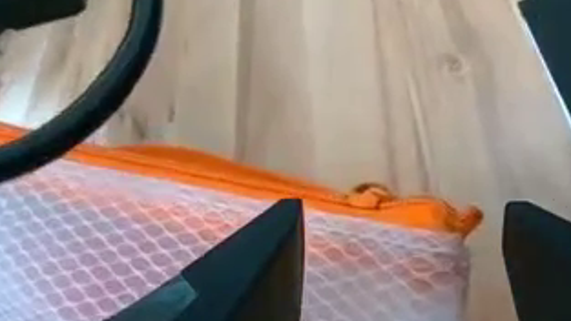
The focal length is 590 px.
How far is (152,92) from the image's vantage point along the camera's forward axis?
35.3cm

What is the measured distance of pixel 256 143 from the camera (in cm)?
26.3

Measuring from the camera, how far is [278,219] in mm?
94

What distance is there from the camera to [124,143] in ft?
1.130

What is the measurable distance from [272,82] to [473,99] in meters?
0.110

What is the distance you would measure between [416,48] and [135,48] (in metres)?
0.137

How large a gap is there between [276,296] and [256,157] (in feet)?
0.577

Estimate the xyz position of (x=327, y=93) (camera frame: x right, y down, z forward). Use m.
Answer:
(0.018, -0.028, 0.247)

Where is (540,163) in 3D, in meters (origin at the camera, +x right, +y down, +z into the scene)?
(0.075, 0.001, 0.166)

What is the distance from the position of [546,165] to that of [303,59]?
135 millimetres

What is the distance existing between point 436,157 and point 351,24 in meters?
0.091

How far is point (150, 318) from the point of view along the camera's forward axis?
0.065 m

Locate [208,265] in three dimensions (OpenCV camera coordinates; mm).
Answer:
(-10, 13, 78)

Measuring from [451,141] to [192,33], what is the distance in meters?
0.211

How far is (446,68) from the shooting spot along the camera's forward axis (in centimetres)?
20.8

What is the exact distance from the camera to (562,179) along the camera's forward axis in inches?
6.24

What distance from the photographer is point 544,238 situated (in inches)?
3.32

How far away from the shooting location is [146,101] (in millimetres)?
353
